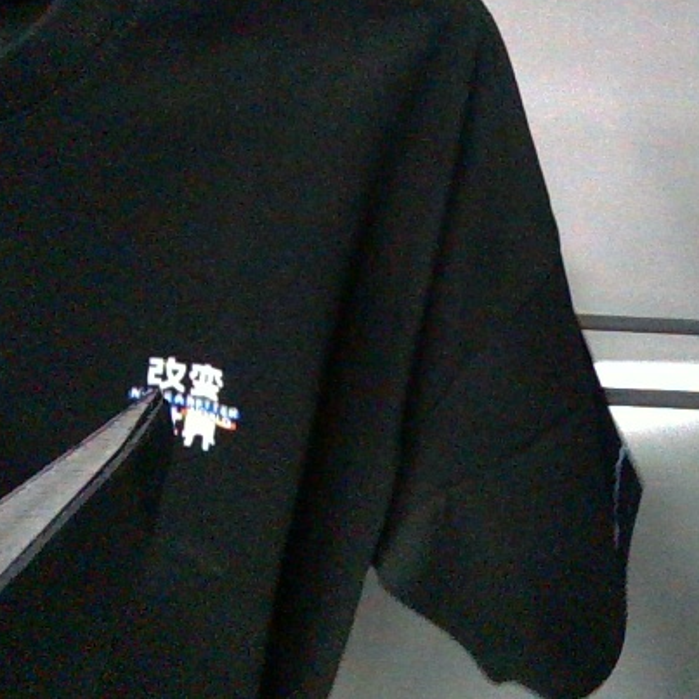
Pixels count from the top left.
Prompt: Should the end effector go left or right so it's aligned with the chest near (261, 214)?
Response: Left.

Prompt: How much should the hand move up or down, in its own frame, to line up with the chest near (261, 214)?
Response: 1.4 inches down.

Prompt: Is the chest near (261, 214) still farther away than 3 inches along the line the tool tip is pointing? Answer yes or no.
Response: Yes.

